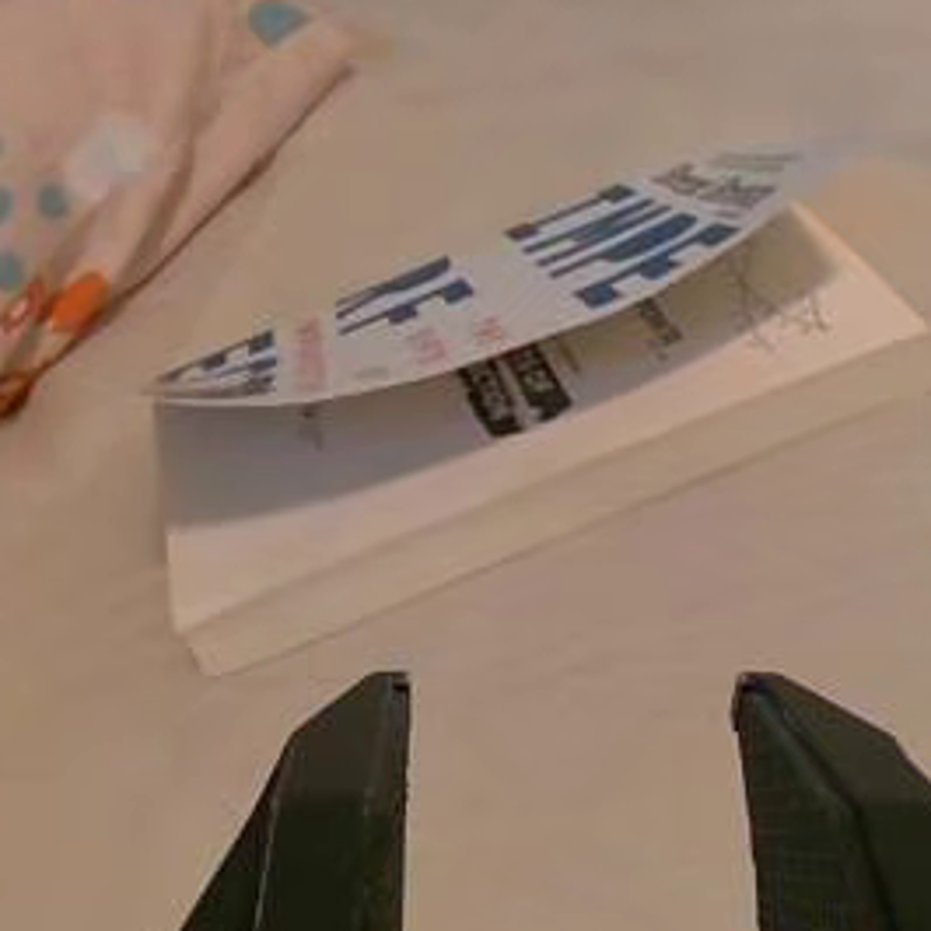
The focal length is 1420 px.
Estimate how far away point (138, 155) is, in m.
0.523
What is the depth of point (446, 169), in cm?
50.5
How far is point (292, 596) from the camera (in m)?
0.340
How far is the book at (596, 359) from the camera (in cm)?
36.7
